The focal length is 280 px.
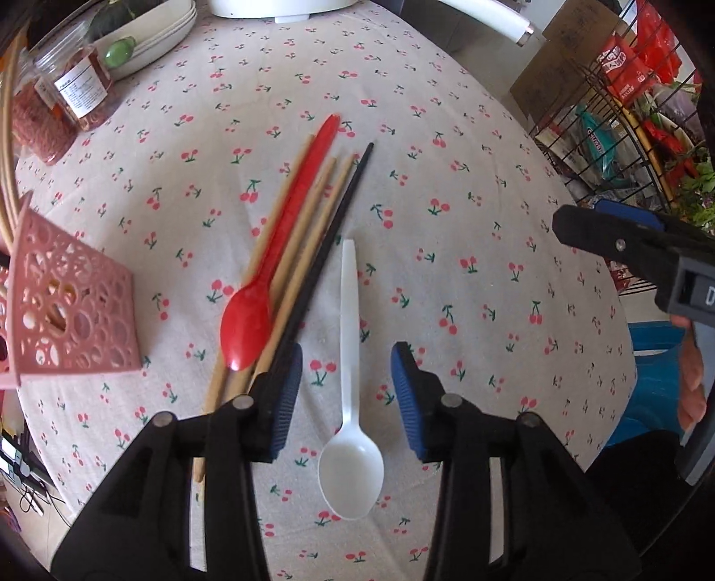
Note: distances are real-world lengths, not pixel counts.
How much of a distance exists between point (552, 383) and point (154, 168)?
1.120 ft

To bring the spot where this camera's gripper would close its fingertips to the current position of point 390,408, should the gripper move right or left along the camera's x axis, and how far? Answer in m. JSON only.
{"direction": "right", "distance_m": 0.026}

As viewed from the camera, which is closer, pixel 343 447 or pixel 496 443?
pixel 496 443

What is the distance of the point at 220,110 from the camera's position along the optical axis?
0.177 metres

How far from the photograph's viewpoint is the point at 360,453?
0.128m

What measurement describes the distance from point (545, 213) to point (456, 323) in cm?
14.0

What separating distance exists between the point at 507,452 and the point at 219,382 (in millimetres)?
139

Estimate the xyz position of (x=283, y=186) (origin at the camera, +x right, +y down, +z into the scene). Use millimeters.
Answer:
(-39, -60, 164)

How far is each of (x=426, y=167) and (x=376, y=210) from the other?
0.057 m

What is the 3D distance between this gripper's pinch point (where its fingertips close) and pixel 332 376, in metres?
0.024

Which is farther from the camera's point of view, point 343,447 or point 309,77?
point 309,77

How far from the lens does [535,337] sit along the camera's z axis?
16.1 cm

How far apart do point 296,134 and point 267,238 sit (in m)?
0.087

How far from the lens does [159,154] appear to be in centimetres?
16.2

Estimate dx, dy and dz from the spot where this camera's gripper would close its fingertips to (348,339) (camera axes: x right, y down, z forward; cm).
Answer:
(0.2, -0.4, 1.4)

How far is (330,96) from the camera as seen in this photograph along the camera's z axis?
19.3 cm

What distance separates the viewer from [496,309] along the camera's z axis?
0.540 feet

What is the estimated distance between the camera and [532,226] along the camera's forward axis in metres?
0.185

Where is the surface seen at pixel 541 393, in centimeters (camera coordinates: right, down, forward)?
(14.3, 8.2, 15.0)

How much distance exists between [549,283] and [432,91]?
0.669 ft

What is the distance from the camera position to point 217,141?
0.171 meters

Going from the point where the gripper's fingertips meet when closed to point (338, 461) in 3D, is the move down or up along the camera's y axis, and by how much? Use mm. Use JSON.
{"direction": "down", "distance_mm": 64}

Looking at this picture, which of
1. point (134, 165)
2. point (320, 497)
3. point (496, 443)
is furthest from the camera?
point (134, 165)

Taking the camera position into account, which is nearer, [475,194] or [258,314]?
[258,314]

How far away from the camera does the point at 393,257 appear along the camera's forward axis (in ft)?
0.542

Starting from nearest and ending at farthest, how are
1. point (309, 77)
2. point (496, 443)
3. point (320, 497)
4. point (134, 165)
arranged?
point (496, 443)
point (320, 497)
point (134, 165)
point (309, 77)

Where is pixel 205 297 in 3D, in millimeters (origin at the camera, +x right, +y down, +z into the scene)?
(-82, 10, 146)
